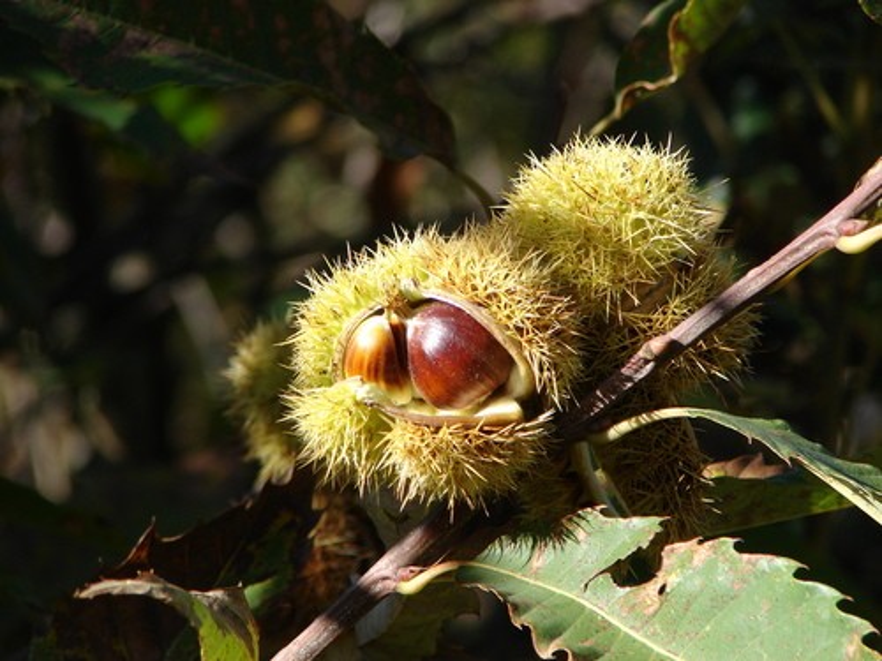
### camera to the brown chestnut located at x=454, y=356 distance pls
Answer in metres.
0.483 m

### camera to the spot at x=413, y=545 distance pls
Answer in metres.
0.505 m

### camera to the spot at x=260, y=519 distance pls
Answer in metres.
0.574 m

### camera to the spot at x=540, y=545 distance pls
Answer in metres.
0.498 m

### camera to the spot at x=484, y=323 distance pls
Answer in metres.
0.484 m

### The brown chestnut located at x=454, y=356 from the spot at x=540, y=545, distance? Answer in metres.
0.054 m

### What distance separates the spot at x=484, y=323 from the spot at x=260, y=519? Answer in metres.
0.123 m

